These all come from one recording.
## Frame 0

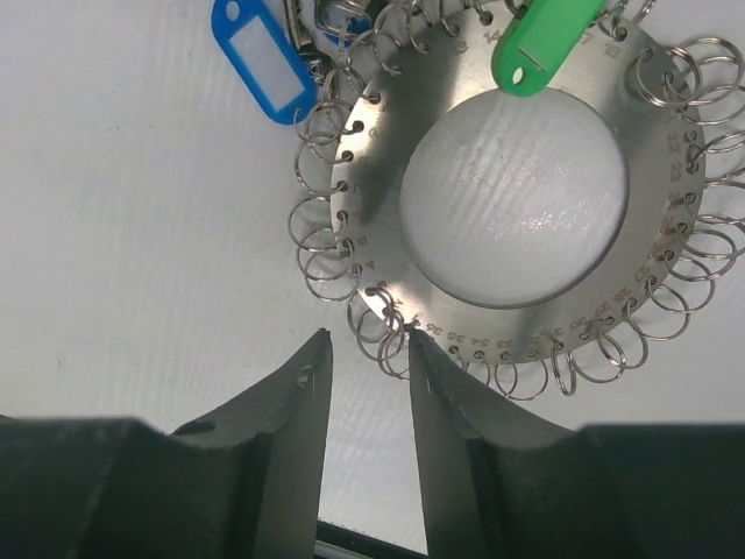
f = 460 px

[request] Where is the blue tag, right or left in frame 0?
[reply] Left
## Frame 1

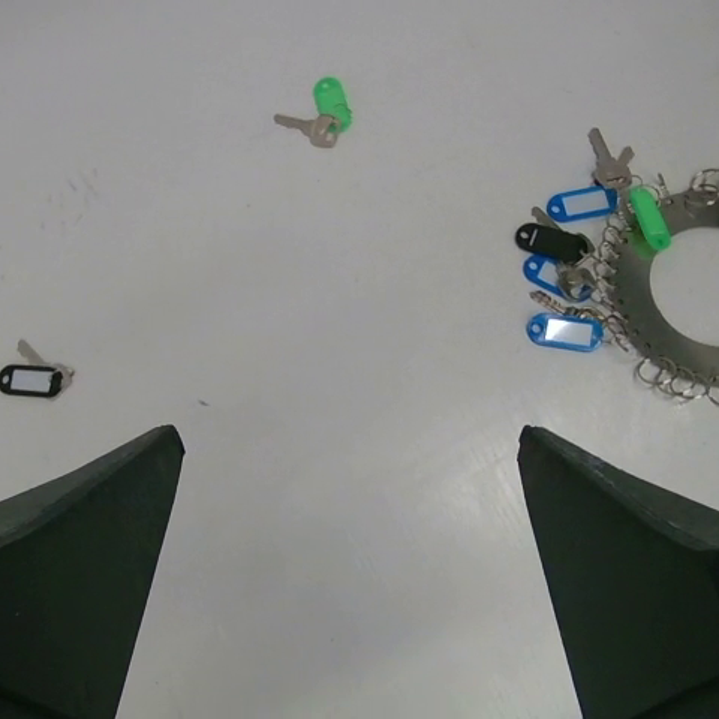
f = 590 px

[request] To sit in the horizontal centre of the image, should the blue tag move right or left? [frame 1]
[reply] Left
